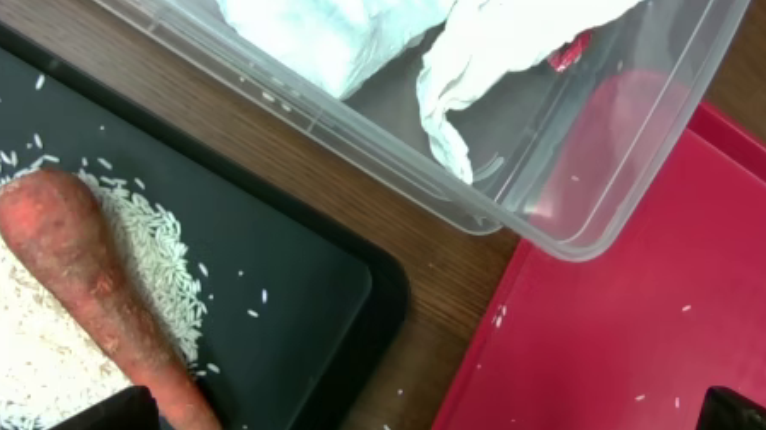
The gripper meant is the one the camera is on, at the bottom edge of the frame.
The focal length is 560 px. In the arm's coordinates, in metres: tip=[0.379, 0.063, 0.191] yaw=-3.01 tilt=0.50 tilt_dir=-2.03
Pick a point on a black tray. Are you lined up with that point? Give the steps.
Black tray: at (297, 355)
Going straight down, the gripper lands at: (315, 266)
Gap right in the image ≈ -0.009 m
Gap up in the image ≈ -0.046 m
Image right, in the arm's axes = (cos(yaw), sin(yaw)) = (cos(-3.01), sin(-3.01)) = (-0.991, -0.131)
Image up, in the arm's axes = (-sin(yaw), cos(yaw)) = (0.131, -0.991)
Move = gap right × image right + gap up × image up = -0.009 × (-0.991, -0.131) + (-0.046) × (0.131, -0.991) = (0.003, 0.047) m
New position = tip + move = (0.379, 0.063) + (0.003, 0.047) = (0.382, 0.110) m
Distance to move = √(0.003² + 0.047²) = 0.047 m
Lined up (within 0.02 m)? 0.047 ≥ 0.02, so no
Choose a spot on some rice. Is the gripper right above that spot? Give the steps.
Rice: at (9, 348)
Going straight down, the gripper lands at: (315, 266)
Gap right in the image ≈ -0.136 m
Gap up in the image ≈ -0.034 m
Image right, in the arm's axes = (cos(yaw), sin(yaw)) = (cos(-3.01), sin(-3.01)) = (-0.991, -0.131)
Image up, in the arm's axes = (-sin(yaw), cos(yaw)) = (0.131, -0.991)
Move = gap right × image right + gap up × image up = -0.136 × (-0.991, -0.131) + (-0.034) × (0.131, -0.991) = (0.130, 0.052) m
New position = tip + move = (0.379, 0.063) + (0.130, 0.052) = (0.509, 0.115) m
Distance to move = √(0.130² + 0.052²) = 0.140 m
Lined up (within 0.02 m)? 0.140 ≥ 0.02, so no
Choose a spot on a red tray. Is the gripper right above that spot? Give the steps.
Red tray: at (736, 296)
Going straight down, the gripper lands at: (315, 266)
Gap right in the image ≈ 0.279 m
Gap up in the image ≈ -0.027 m
Image right, in the arm's axes = (cos(yaw), sin(yaw)) = (cos(-3.01), sin(-3.01)) = (-0.991, -0.131)
Image up, in the arm's axes = (-sin(yaw), cos(yaw)) = (0.131, -0.991)
Move = gap right × image right + gap up × image up = 0.279 × (-0.991, -0.131) + (-0.027) × (0.131, -0.991) = (-0.280, -0.010) m
New position = tip + move = (0.379, 0.063) + (-0.280, -0.010) = (0.099, 0.053) m
Distance to move = √((-0.280)² + (-0.010)²) = 0.280 m
Lined up (within 0.02 m)? 0.280 ≥ 0.02, so no
